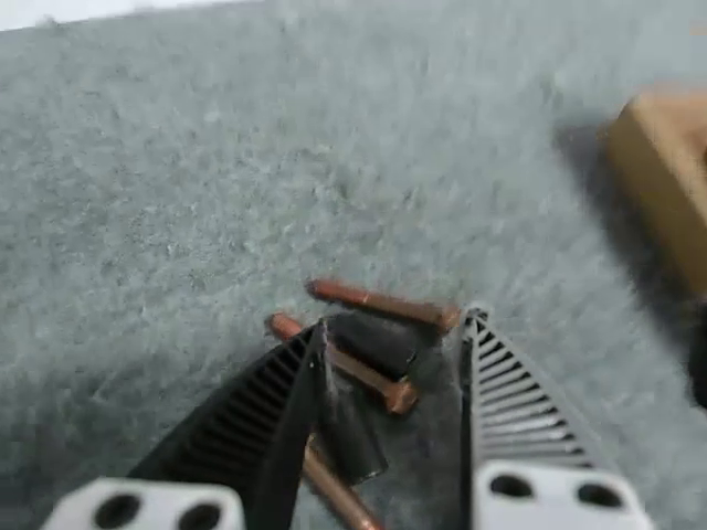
Weighing the surface at [563, 437] against the surface at [304, 51] for camera distance, the nearer is the surface at [563, 437].
Seen from the camera, the surface at [229, 83] lies at a depth of 32.2 cm.
Of the surface at [126, 19] and the surface at [239, 168], the one with the larger depth is the surface at [126, 19].
The z-distance from the camera to the surface at [141, 295] is 24.4 cm.
The surface at [590, 495] appears at a camera distance of 7.5 cm.
